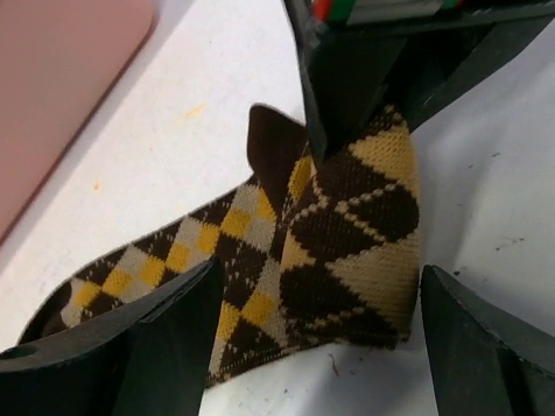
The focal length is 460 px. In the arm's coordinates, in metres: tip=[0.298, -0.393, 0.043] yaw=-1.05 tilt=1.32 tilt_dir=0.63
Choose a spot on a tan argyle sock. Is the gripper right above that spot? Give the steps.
Tan argyle sock: at (316, 245)
Where the gripper would land: (321, 273)
Gap right in the image ≈ 0.002 m
Gap up in the image ≈ 0.006 m
Image right, in the arm's axes = (cos(yaw), sin(yaw)) = (cos(-1.05), sin(-1.05)) = (0.498, -0.867)
Image up, in the arm's axes = (-sin(yaw), cos(yaw)) = (0.867, 0.498)
Move = gap right × image right + gap up × image up = 0.002 × (0.498, -0.867) + 0.006 × (0.867, 0.498) = (0.006, 0.001) m
New position = tip + move = (0.298, -0.393) + (0.006, 0.001) = (0.304, -0.392) m
Distance to move = √(0.006² + 0.001²) = 0.006 m
Lined up (within 0.02 m)? 0.006 < 0.02, so yes
